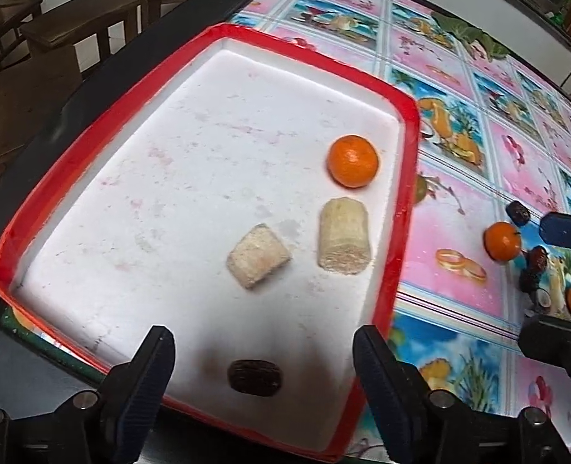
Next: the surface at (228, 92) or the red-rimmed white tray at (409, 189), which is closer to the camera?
the red-rimmed white tray at (409, 189)
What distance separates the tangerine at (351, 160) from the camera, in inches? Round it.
9 inches
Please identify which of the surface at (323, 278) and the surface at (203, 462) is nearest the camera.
the surface at (203, 462)
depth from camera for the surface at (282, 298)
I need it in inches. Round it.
7 inches
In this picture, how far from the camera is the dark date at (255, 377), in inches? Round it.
6 inches
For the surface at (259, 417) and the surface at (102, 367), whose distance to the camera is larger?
the surface at (259, 417)
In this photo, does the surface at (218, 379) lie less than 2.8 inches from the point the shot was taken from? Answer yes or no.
no
